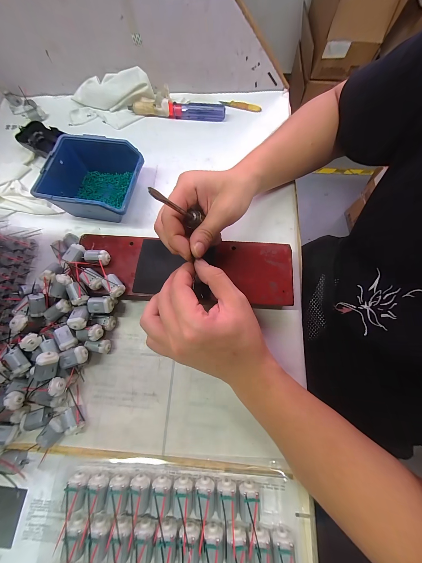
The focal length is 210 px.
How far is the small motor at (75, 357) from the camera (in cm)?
24.0
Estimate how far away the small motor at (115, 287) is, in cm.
25.8
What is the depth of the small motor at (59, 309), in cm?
25.3
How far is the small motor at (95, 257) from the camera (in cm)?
27.0
